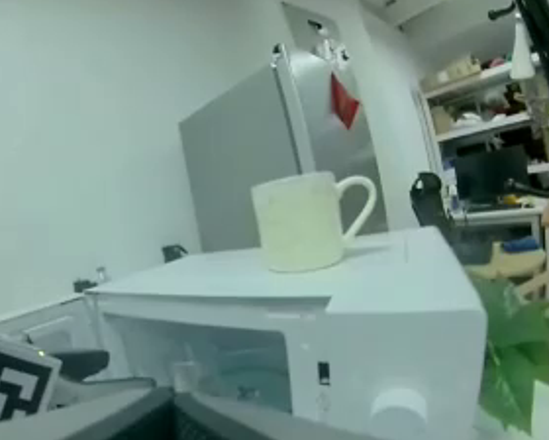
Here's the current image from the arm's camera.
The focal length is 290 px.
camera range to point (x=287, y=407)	38.7 cm
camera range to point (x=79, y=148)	92.7 cm
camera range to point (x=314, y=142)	81.3 cm
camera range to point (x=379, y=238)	41.2 cm
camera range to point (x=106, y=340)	35.8 cm
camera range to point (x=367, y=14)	272.3 cm
